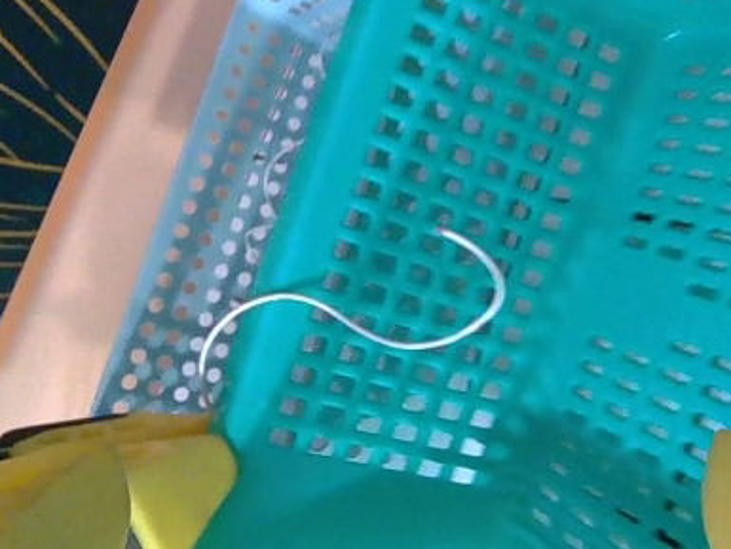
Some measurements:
### am i left of the teal basket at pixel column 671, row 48
(Y/N)
Y.

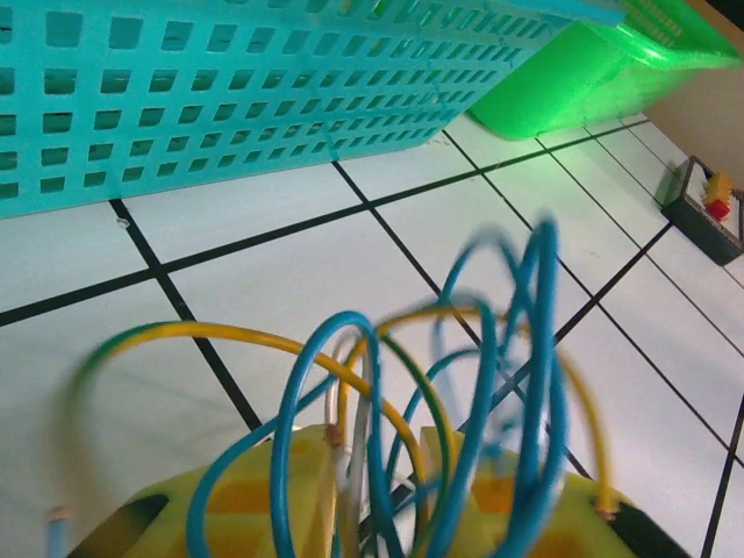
### am i left of the green basket at pixel column 598, row 74
(Y/N)
Y.

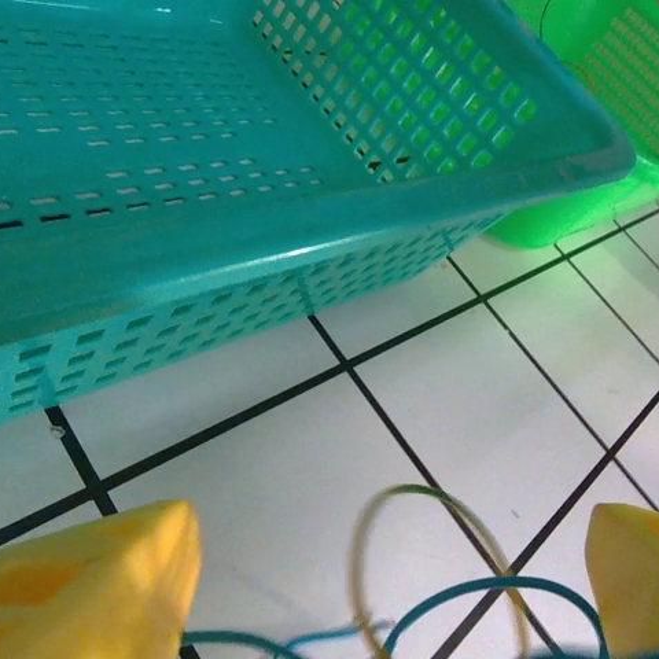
### am i left of the teal basket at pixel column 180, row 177
(Y/N)
N.

